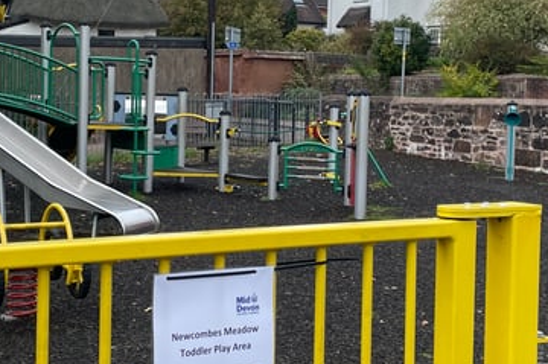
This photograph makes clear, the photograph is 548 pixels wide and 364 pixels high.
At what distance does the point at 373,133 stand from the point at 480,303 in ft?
46.5

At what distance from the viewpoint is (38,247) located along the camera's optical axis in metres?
2.05

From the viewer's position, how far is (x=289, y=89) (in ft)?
101

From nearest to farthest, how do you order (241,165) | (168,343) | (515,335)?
(168,343) < (515,335) < (241,165)

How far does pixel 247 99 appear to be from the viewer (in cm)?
2405

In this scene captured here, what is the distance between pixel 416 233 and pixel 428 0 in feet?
164

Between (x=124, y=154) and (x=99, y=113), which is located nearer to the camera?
(x=99, y=113)

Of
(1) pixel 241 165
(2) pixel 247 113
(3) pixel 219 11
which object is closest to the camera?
(1) pixel 241 165

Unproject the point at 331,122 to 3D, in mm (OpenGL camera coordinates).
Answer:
(827, 866, -14639)

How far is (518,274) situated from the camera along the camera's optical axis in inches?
107

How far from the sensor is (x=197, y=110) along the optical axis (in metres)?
24.1

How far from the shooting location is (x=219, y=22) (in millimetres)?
40453

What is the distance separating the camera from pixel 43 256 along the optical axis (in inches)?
81.4

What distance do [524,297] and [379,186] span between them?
39.9 feet

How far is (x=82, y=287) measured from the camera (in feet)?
22.6

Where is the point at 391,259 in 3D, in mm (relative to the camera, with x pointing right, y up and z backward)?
(1002, -660, -8644)

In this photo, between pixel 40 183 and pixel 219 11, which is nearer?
pixel 40 183

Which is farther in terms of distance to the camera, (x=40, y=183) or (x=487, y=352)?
(x=40, y=183)

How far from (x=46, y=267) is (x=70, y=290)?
16.8 ft

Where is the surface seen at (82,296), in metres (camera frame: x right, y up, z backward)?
(-1.33, -0.79, -6.92)

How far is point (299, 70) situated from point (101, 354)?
99.7 ft

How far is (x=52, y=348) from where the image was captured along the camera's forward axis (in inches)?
229

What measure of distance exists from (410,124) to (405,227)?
1777 centimetres
